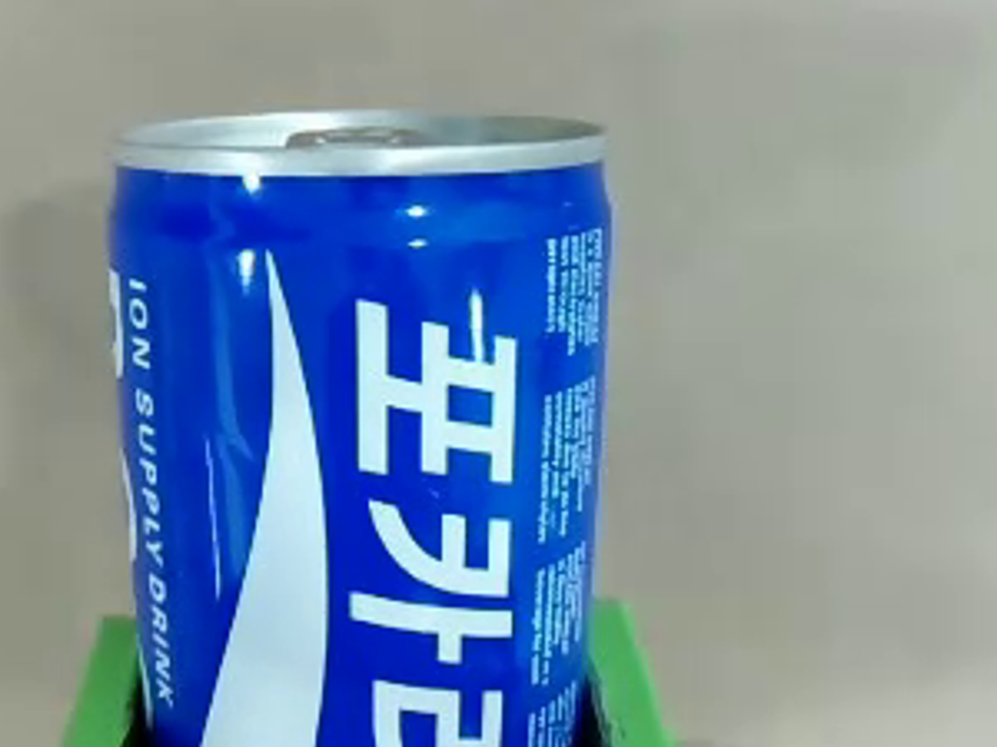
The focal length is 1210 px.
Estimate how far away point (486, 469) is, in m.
0.108
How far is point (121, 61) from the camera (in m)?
0.195
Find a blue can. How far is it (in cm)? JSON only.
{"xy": [357, 297], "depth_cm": 10.2}
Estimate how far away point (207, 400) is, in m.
0.108
